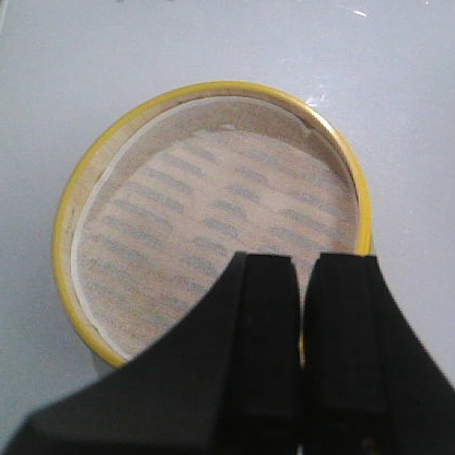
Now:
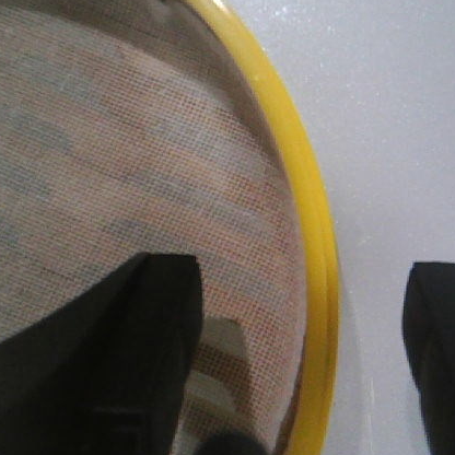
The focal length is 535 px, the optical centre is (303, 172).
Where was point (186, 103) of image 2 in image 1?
[313, 164]
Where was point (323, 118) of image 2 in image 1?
hidden
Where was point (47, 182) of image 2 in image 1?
[258, 194]
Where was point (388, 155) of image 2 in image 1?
[394, 195]
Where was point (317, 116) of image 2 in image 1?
hidden
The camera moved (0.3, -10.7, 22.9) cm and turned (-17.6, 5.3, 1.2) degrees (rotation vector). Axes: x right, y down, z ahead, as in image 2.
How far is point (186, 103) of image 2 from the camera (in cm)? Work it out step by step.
In image 1: (313, 164)
Lens distortion: small
Without the rotation = (313, 164) rotated by (17.6, -5.3, -1.2) degrees = (260, -7)
Shift in y = -7 − 103 = -110 px
Pixels from centre = -7 − 172 = -179 px
Depth = (focal length × move down − pixels from centre × move ahead) ÷ shift = (535 × (-10.7) − (-179) × 22.9) ÷ (-110) = (-5724.5 − (-4099.1)) ÷ (-110) = -1625.4 ÷ (-110) = 14.8 cm
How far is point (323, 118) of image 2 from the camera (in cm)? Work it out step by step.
In image 1: hidden, so can't triangulate
Depth by eye ≈ 18.8 cm
